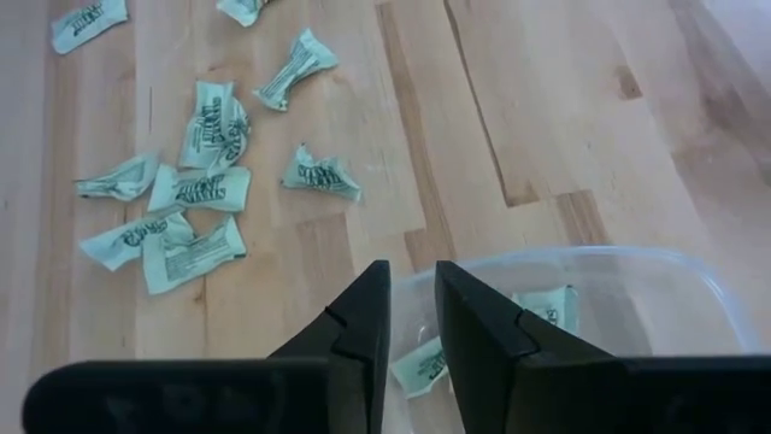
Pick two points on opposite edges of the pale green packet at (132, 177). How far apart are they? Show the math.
Real size ≈ 4.9 cm
Edge pixels: (87, 197), (158, 167)
Size in the image = √((158 - 87)² + (197 - 167)²) = 77 px
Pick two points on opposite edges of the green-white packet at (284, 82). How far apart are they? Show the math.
Real size ≈ 5.3 cm
Edge pixels: (264, 103), (322, 45)
Size in the image = √((322 - 264)² + (103 - 45)²) = 82 px
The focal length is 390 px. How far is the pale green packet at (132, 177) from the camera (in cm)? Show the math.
Depth = focal length · real size / size in the image = 390 · 4.9 / 77 = 24.8 cm
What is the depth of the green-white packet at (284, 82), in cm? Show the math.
Depth = focal length · real size / size in the image = 390 · 5.3 / 82 = 25.2 cm
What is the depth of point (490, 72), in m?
0.231
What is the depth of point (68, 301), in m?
0.235
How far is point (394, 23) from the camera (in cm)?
25.2
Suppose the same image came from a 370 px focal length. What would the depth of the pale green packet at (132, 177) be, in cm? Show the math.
Depth = focal length · real size / size in the image = 370 · 4.9 / 77 = 23.5 cm
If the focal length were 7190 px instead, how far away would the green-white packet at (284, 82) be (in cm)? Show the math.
Depth = focal length · real size / size in the image = 7190 · 5.3 / 82 = 464.7 cm
